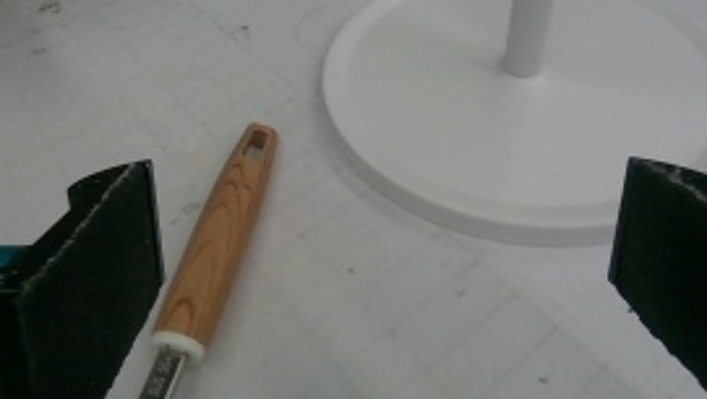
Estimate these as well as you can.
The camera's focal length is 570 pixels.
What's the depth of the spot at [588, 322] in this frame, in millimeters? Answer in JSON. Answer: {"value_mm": 210}
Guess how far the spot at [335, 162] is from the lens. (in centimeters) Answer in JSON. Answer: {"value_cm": 27.1}
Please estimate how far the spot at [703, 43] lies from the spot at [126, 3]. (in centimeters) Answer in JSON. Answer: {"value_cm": 35.5}
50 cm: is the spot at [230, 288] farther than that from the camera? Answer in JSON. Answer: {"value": false}
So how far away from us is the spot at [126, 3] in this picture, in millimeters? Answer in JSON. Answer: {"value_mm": 383}
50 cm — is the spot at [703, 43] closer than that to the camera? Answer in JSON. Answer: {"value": true}
